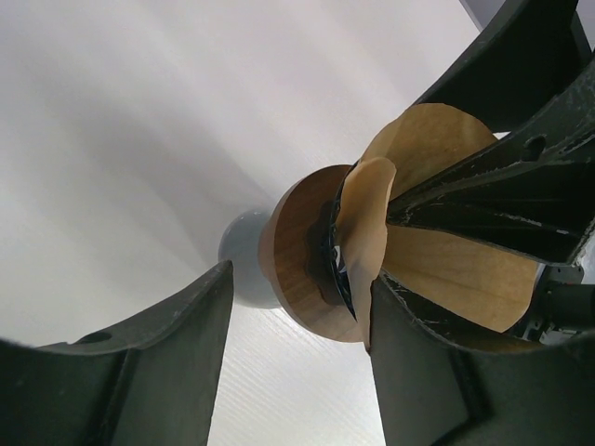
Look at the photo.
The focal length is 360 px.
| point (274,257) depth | 7.3 inches. |
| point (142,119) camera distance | 11.6 inches. |
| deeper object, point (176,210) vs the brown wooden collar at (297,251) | Point (176,210). |
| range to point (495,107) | 7.3 inches. |
